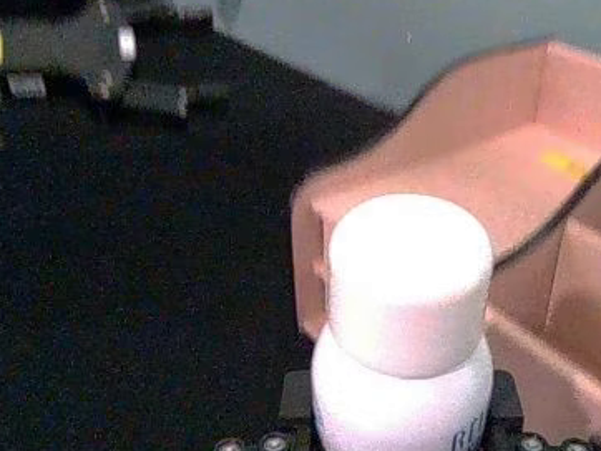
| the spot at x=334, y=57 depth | 696 mm |
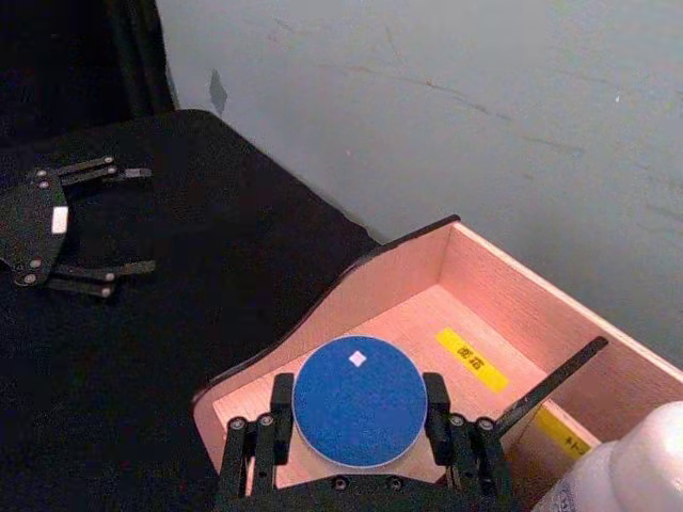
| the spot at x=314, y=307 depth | 236 mm |
